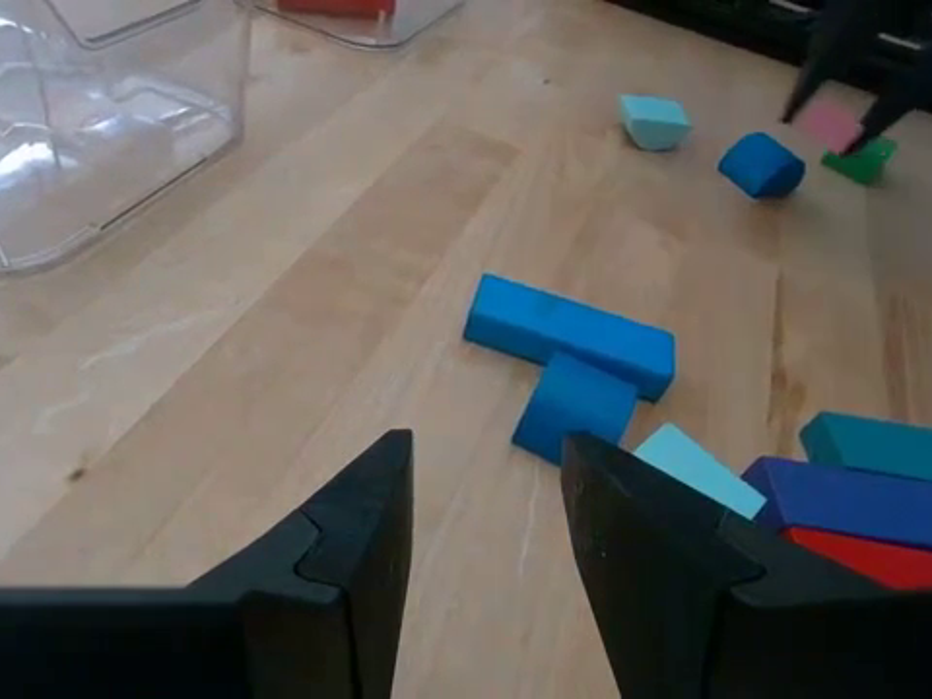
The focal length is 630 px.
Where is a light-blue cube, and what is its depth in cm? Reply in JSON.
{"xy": [655, 115], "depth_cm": 35.0}
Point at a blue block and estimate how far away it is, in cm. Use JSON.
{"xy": [529, 323], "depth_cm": 22.3}
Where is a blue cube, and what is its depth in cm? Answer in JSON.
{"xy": [762, 166], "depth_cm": 33.7}
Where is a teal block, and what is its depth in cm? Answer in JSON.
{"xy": [672, 453], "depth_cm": 19.1}
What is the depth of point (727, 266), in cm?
29.2
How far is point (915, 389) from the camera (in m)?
0.258
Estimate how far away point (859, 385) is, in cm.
25.4
